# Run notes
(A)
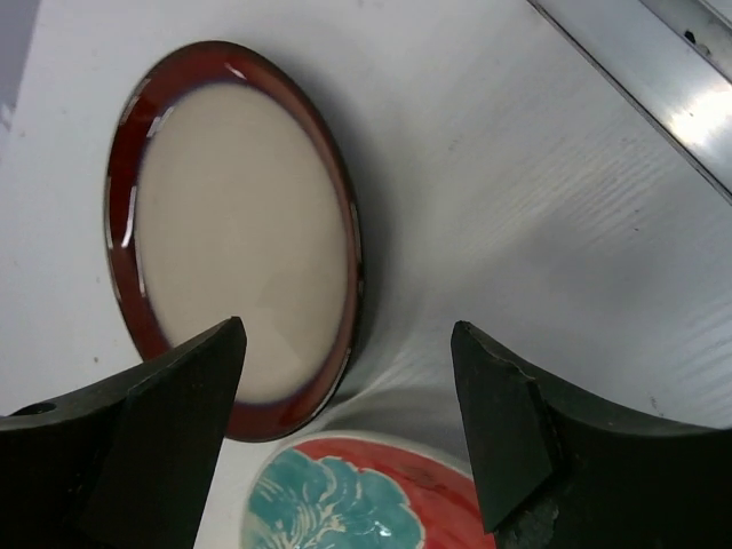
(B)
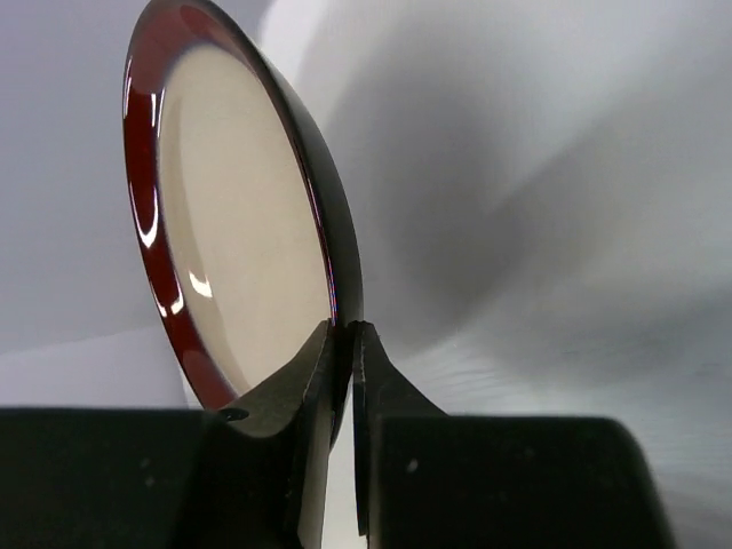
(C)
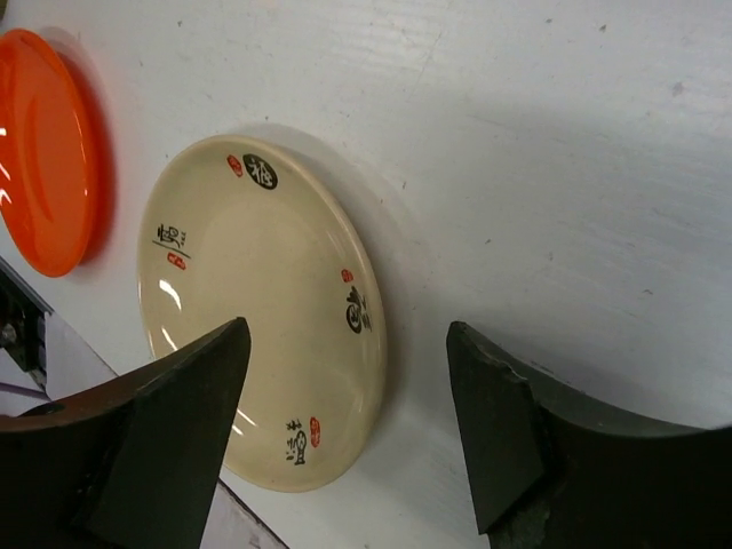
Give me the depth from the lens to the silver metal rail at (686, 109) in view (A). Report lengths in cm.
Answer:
Roughly 13.1 centimetres.
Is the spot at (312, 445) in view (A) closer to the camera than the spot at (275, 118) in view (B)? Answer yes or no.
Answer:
No.
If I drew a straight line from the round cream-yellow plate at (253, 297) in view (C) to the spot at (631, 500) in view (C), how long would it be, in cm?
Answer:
Roughly 17.1 centimetres.
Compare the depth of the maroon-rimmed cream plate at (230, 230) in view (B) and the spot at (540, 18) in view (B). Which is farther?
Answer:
The maroon-rimmed cream plate at (230, 230) in view (B).
